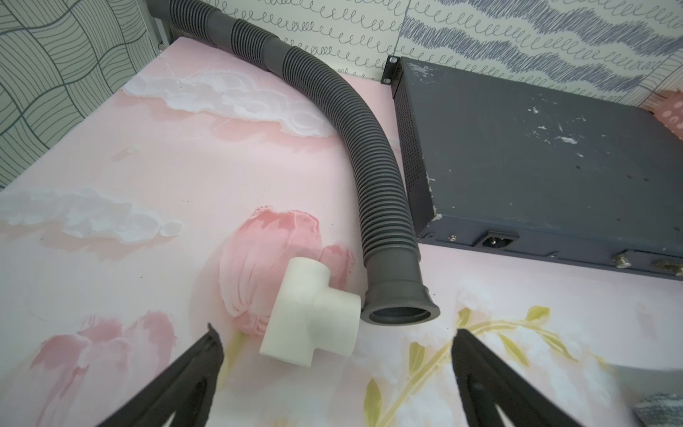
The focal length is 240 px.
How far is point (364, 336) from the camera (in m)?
0.186
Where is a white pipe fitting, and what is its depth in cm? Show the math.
Location: (314, 321)
Opposite edges: (275, 303), (357, 329)
Size in the image = √((357 - 275)² + (329 - 303)²) = 86 px
True size ≈ 5.8 cm
Distance = focal length × true size / size in the image = 240 × 5.8 / 86 = 16.2 cm
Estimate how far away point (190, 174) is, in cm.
24.6
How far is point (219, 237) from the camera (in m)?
0.214
